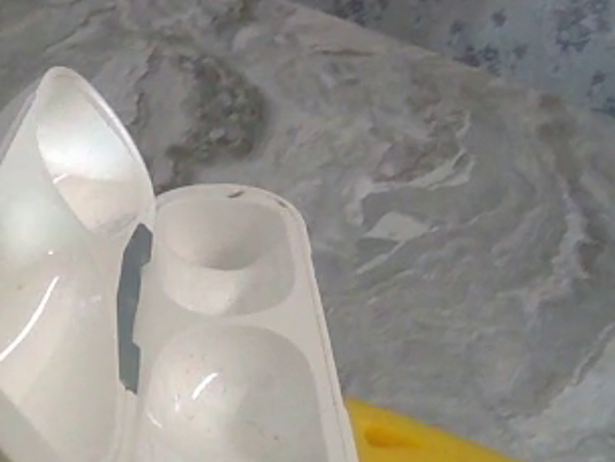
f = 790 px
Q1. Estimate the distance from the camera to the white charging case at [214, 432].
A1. 7 cm

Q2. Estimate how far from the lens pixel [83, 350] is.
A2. 7 cm

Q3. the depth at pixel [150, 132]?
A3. 40 cm

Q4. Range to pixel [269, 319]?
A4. 8 cm

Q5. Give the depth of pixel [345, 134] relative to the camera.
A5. 45 cm

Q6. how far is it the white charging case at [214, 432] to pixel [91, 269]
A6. 2 cm

